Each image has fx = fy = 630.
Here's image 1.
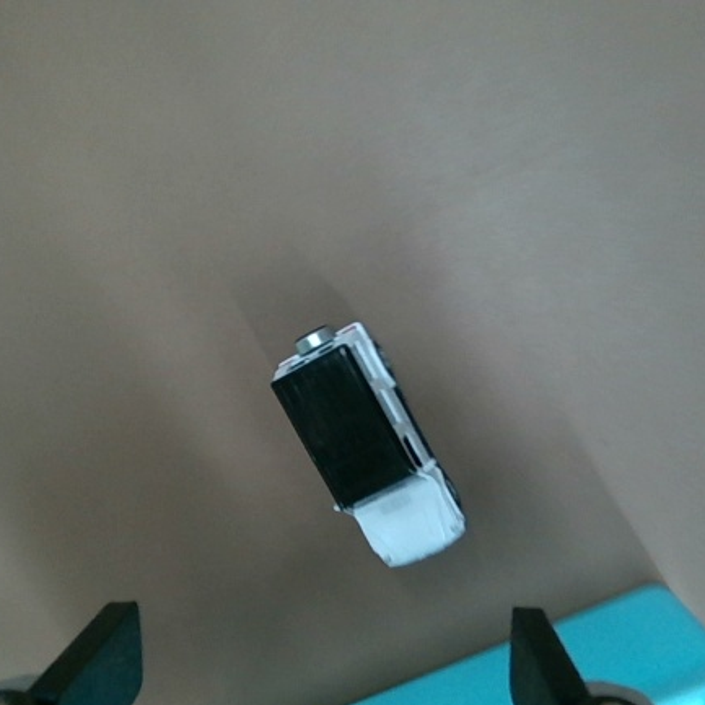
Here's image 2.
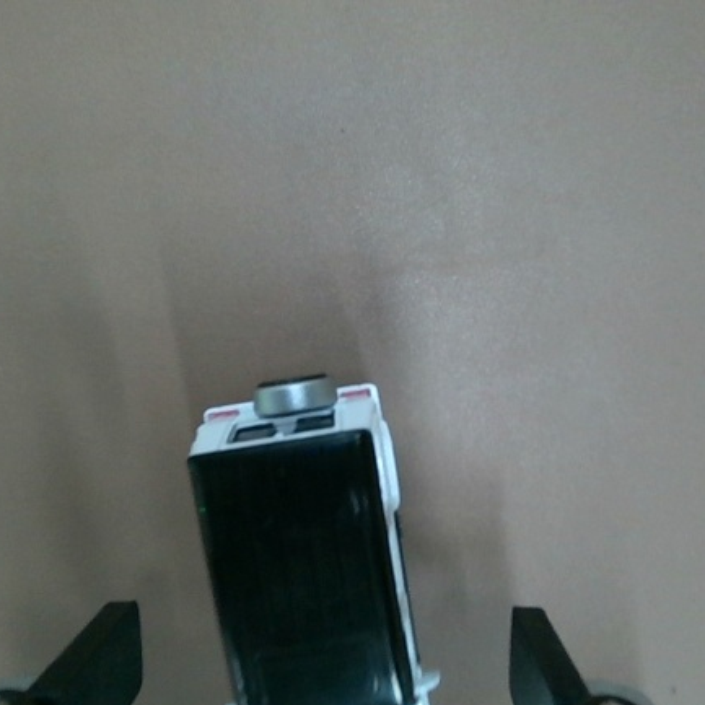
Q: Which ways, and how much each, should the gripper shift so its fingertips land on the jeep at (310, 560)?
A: Estimate: 0.1 in to the left, 1.0 in up and 0.9 in back.
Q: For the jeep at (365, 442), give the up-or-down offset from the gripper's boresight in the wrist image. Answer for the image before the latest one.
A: Estimate: 0.9 in up.
